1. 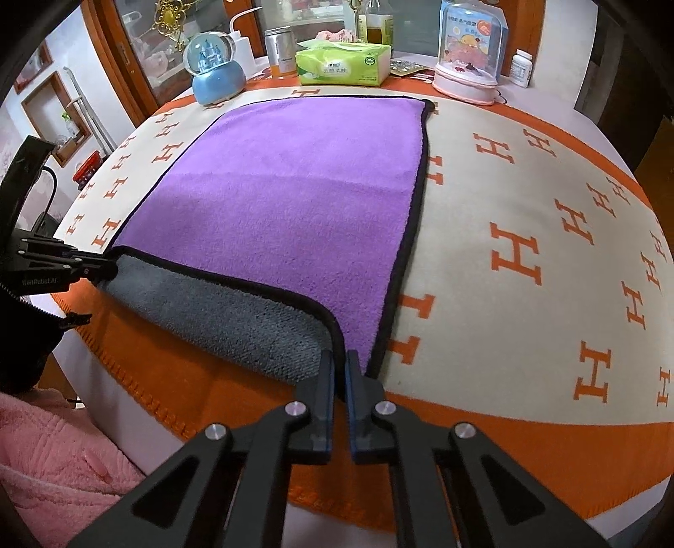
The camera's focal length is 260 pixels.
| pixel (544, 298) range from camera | 145 millimetres |
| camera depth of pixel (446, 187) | 195 millimetres |
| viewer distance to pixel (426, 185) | 198 millimetres |
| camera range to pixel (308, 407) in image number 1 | 81 millimetres |
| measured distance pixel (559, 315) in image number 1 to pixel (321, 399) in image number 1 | 179 millimetres |
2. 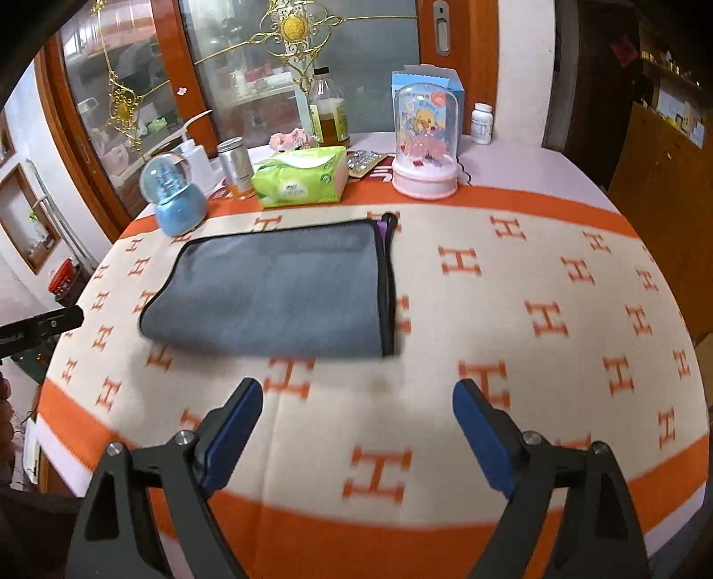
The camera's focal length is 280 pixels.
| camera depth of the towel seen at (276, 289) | 289 millimetres |
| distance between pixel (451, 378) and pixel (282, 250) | 246 millimetres |
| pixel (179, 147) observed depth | 449 millimetres |
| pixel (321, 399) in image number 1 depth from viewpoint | 86 millimetres |
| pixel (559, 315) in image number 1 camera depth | 138 millimetres |
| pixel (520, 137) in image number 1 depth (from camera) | 236 millimetres |
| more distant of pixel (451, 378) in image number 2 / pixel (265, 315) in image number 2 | pixel (265, 315) in image number 2 |
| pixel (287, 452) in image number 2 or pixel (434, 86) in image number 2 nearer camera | pixel (287, 452) in image number 2 |
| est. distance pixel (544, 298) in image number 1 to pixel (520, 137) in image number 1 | 248 millimetres |
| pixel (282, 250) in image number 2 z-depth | 330 millimetres |
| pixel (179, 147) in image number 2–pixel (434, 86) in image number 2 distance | 550 millimetres |
